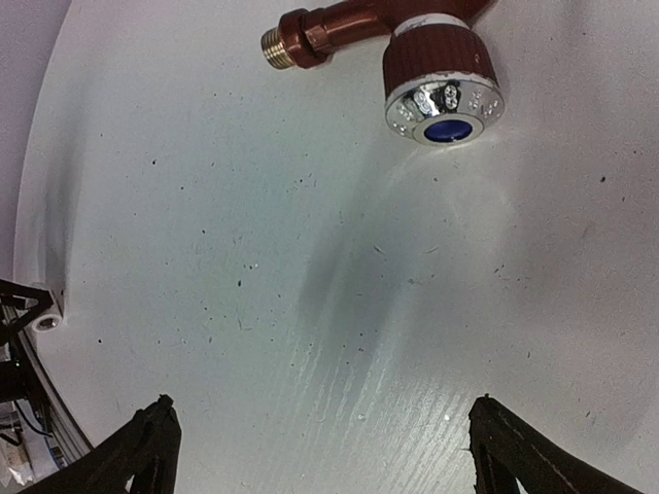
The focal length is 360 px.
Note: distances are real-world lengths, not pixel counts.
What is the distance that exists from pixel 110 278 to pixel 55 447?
0.374 m

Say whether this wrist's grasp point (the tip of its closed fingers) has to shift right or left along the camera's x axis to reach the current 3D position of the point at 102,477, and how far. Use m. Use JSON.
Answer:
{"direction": "left", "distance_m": 0.049}

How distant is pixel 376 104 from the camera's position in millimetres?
136

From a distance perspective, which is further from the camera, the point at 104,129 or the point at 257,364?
the point at 104,129

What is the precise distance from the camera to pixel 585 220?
97mm

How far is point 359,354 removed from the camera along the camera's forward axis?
14.0 centimetres

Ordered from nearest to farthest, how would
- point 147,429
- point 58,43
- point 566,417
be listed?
1. point 147,429
2. point 566,417
3. point 58,43

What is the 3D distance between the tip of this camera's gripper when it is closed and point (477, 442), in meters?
0.045

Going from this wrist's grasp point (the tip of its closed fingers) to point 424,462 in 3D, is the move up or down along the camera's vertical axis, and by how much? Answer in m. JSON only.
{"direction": "down", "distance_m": 0.038}

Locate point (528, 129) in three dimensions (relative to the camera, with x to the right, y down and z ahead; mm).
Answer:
(73, -42, 106)

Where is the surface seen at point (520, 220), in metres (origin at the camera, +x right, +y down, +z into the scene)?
(0.068, -0.009, 0.109)

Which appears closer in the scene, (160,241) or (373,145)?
(373,145)

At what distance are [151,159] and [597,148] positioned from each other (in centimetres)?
24.2

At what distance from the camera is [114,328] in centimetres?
24.4

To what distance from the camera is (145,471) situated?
77 millimetres

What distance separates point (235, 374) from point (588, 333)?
163 mm

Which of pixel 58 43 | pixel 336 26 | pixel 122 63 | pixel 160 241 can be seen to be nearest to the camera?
pixel 336 26

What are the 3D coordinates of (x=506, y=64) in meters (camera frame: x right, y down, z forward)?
(0.069, -0.069, 0.109)

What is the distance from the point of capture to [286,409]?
159mm

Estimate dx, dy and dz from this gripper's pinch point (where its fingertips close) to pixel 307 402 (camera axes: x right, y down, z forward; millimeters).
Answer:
(-9, 20, 59)

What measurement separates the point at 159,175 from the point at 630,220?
0.244 metres

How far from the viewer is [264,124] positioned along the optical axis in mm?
165

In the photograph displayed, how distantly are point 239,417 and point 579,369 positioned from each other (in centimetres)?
16.4

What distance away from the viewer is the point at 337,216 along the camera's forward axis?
14.5 cm

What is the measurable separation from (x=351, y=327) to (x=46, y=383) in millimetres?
473

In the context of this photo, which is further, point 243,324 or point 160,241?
point 160,241

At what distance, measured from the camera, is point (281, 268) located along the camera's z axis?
15.9cm
